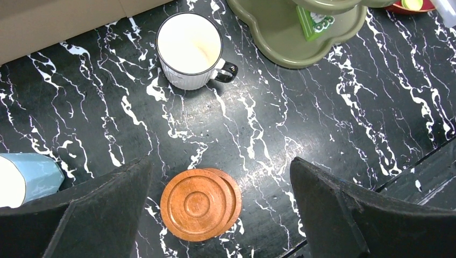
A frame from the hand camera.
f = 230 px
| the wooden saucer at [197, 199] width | 10.9 centimetres. |
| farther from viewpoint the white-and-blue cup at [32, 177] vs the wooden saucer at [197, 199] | The wooden saucer. |
